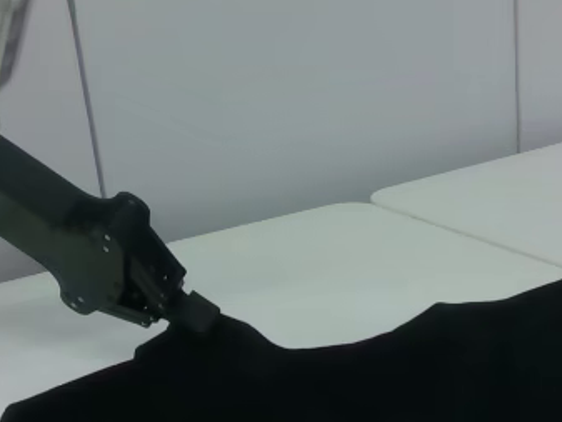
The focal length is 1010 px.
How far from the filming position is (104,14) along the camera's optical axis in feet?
2.528

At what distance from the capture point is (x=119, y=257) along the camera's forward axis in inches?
19.38

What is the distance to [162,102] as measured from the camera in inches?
31.73

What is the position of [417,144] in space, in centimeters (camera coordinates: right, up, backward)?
(12.2, 6.0, -91.8)

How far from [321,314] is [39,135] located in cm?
29.8

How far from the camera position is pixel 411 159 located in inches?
36.13

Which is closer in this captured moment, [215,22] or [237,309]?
[237,309]

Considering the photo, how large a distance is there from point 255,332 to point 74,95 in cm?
31.1

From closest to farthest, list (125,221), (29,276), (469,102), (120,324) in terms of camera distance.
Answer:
(125,221)
(120,324)
(29,276)
(469,102)

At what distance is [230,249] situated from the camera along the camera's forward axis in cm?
73.8

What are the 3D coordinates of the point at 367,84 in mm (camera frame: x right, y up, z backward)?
(75, 109, -882)

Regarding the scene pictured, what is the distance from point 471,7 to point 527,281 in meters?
0.372

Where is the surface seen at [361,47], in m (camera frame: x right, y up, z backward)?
(0.068, 0.139, -0.871)

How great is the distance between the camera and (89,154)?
79.0 centimetres

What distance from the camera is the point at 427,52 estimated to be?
901mm

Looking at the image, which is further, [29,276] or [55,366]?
[29,276]

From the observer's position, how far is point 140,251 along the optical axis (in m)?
0.499

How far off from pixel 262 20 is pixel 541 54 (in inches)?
11.07

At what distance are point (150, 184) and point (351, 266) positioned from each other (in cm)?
21.8

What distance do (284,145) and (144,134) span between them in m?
0.125

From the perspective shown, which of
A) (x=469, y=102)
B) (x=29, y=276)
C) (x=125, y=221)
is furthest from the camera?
(x=469, y=102)

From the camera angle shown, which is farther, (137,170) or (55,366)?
(137,170)

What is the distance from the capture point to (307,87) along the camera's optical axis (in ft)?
2.817
